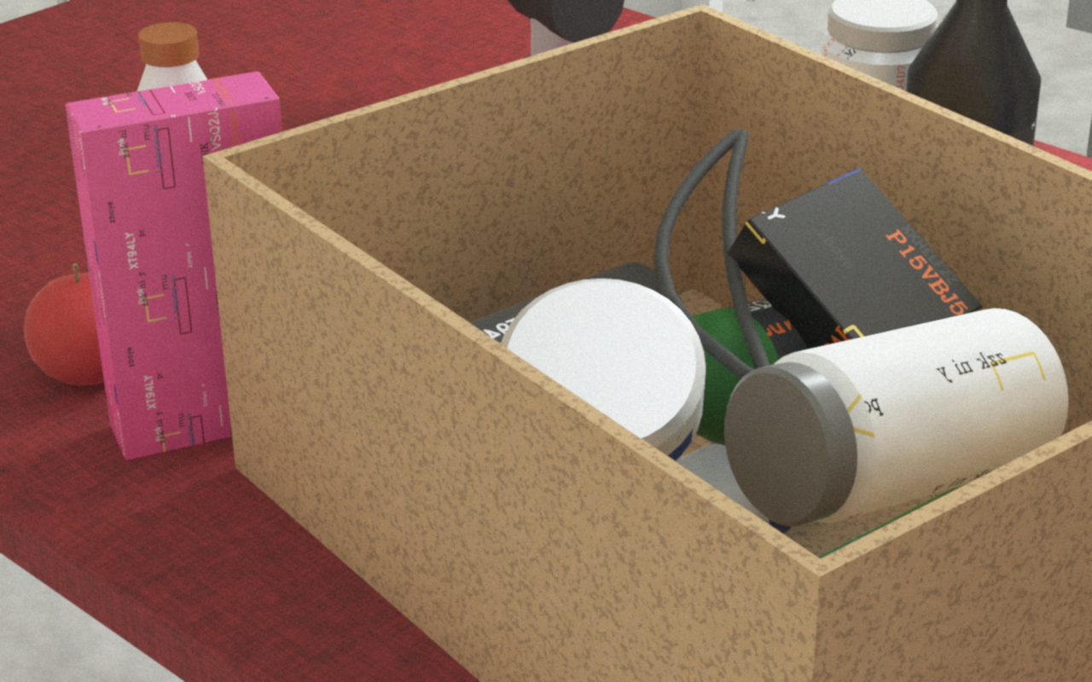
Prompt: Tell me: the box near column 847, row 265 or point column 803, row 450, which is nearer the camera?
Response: Going with point column 803, row 450.

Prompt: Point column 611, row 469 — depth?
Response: Estimated at 73 cm.

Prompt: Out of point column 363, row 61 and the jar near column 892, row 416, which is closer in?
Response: Closer: the jar near column 892, row 416

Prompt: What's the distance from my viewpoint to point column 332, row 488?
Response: About 93 cm from the camera.

